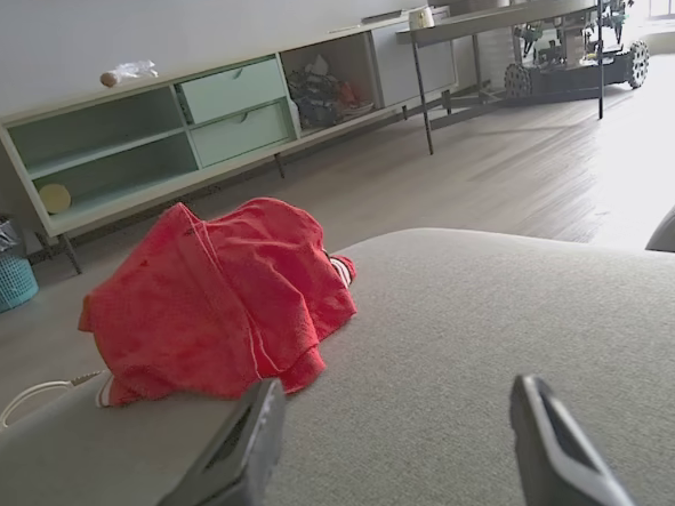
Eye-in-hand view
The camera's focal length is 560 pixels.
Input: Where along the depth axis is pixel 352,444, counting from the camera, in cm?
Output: 25.5 centimetres.
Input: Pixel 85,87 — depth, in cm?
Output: 224.8 centimetres.
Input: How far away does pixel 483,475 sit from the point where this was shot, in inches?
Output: 8.3 inches.
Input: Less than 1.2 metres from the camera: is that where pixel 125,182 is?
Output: No.
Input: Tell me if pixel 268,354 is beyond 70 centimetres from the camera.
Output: No.
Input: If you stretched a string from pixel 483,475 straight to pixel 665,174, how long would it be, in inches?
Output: 65.9 inches.
